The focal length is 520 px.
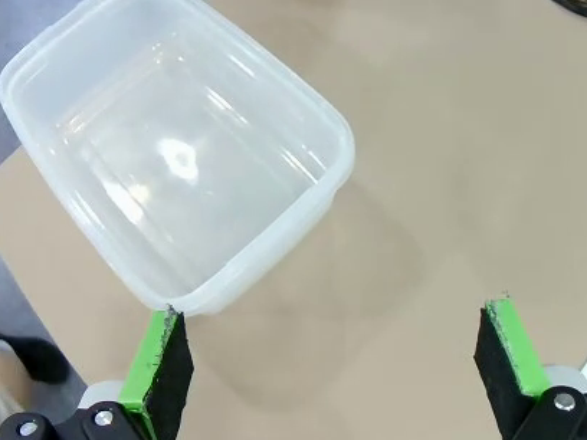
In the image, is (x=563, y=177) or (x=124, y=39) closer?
(x=563, y=177)

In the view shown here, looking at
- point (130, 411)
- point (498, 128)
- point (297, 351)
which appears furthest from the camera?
point (498, 128)

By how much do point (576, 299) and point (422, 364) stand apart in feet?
0.538

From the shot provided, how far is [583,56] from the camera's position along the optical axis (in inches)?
21.47

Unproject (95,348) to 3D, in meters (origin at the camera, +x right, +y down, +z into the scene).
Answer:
(-0.191, 0.125, 0.471)

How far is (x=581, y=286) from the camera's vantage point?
0.449 metres

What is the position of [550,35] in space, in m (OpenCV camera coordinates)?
(0.315, -0.226, 0.561)

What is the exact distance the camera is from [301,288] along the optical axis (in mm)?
475

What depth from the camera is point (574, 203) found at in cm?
48.0

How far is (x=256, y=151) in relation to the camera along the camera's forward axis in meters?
0.522

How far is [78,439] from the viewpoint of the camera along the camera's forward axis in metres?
0.094

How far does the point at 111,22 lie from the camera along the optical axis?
512mm

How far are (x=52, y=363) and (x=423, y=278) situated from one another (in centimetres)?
125.5

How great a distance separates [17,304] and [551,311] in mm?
1494

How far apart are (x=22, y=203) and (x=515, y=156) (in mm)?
540

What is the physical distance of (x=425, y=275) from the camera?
1.540 feet

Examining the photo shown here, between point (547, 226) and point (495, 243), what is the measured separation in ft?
0.196

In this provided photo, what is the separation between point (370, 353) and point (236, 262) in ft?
0.512

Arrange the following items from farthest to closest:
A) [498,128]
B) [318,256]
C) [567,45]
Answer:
1. [567,45]
2. [498,128]
3. [318,256]

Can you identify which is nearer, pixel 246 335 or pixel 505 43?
pixel 246 335

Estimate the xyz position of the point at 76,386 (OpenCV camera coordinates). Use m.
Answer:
(-0.611, 0.469, 1.335)

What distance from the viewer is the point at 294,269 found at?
1.584ft

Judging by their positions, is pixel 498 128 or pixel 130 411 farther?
pixel 498 128
